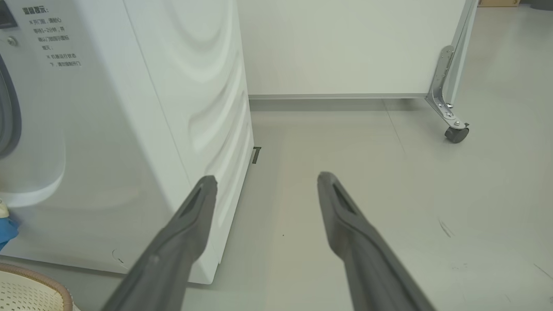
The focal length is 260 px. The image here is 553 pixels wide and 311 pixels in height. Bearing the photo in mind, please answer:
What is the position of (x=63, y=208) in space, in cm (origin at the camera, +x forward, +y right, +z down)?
(33.7, -29.2, 7.4)

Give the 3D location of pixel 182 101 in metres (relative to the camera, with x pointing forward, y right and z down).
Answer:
(0.318, -0.118, -0.069)

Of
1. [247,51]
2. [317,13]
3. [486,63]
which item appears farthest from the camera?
[486,63]

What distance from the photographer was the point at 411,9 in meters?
0.670

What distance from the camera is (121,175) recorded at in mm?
277

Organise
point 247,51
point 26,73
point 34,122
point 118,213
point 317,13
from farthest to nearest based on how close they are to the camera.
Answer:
1. point 247,51
2. point 317,13
3. point 118,213
4. point 34,122
5. point 26,73

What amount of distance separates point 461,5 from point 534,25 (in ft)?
4.451

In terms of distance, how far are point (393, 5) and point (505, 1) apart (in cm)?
198.7

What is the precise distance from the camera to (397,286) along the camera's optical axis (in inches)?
2.45

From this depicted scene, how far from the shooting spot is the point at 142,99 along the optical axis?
0.241m

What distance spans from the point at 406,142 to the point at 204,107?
60.6 cm

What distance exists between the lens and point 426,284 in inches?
17.81

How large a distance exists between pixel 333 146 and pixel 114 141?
0.601 metres

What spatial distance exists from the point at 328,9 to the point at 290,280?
0.666 metres

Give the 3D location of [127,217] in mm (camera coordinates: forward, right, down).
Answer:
(332, -196, 82)

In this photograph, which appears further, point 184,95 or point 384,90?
point 384,90

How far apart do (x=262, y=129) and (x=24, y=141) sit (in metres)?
0.608

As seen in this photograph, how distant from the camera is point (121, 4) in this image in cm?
20.3

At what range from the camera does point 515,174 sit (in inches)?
24.56

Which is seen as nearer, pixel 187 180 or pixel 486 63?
pixel 187 180

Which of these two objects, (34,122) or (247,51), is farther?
(247,51)

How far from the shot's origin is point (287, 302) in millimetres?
444

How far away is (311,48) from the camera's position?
739mm
